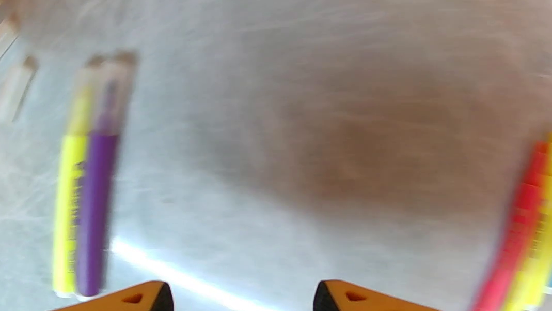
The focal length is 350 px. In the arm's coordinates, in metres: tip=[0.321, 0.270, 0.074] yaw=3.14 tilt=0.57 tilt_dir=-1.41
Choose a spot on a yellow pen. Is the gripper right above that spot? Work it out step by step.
Yellow pen: at (69, 187)
Where the gripper would land: (255, 230)
Error right in the image: about -0.094 m
Error up in the image: about 0.019 m
Image right, in the arm's axes = (cos(yaw), sin(yaw)) = (cos(3.14), sin(3.14)) = (-1.000, 0.002)
Image up, in the arm's axes = (-sin(yaw), cos(yaw)) = (-0.002, -1.000)
Move = error right * image right + error up * image up = -0.094 * (-1.000, 0.002) + 0.019 * (-0.002, -1.000) = (0.094, -0.019) m
Target = tip + move = (0.321, 0.270) + (0.094, -0.019) = (0.415, 0.251) m
Length of the move = sqrt(0.094^2 + (-0.019)^2) = 0.096 m
Lined up (within 0.02 m)? 0.096 >= 0.02, so no
